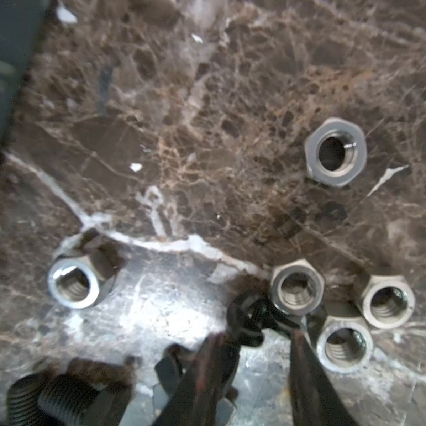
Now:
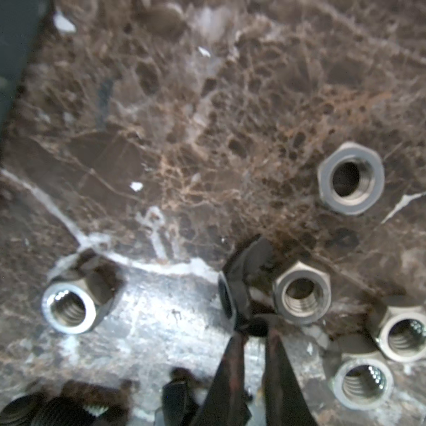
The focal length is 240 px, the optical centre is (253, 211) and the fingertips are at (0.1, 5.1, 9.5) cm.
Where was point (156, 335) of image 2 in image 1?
[157, 311]
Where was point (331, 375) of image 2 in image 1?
[315, 339]
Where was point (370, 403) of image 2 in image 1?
[352, 365]
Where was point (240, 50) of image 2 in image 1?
[230, 36]
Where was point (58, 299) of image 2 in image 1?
[64, 274]
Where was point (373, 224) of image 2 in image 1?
[359, 197]
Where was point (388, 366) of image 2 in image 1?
[371, 331]
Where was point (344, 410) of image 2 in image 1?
[334, 379]
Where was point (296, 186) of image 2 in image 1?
[286, 162]
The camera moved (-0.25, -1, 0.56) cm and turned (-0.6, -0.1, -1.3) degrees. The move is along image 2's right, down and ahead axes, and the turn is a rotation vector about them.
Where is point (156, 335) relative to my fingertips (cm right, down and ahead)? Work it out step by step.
Match in image 1: (157, 311)
Lens distortion: small
Without the rotation = (157, 311) rotated by (0.6, 0.1, 1.3) degrees = (156, 306)
Parallax in y = 306 − 335 = -29 px
Pixels from centre = 306 − 211 = 95 px
Depth = (focal length × move down − pixels from centre × move ahead) ÷ parallax = (240 × (-1) − 95 × 0.56) ÷ (-29) = (-240 − 53.2) ÷ (-29) = -293.2 ÷ (-29) = 10.1 cm
Right of the camera ≈ -4.1 cm
Down from the camera ≈ 4.9 cm
From the fingertips = (right, down, depth) − fingertips = (-4.1, 4.9, 10.1) − (0.1, 5.1, 9.5) = (-4.2, -0.2, 0.6) cm
Between the fingers? maybe
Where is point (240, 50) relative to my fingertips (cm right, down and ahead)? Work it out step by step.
Match in image 1: (230, 36)
Lens distortion: small
Without the rotation = (230, 36) rotated by (0.6, 0.1, 1.3) degrees = (234, 32)
Parallax in y = 32 − 50 = -18 px
Pixels from centre = 32 − 211 = -179 px
Depth = (focal length × move down − pixels from centre × move ahead) ÷ parallax = (240 × (-1) − (-179) × 0.56) ÷ (-18) = (-240 − (-100.24)) ÷ (-18) = -139.76 ÷ (-18) = 7.8 cm
Right of the camera ≈ -0.4 cm
Down from the camera ≈ -4.9 cm
From the fingertips = (right, down, depth) − fingertips = (-0.4, -4.9, 7.8) − (0.1, 5.1, 9.5) = (-0.5, -10.0, -1.7) cm
Between the fingers? no
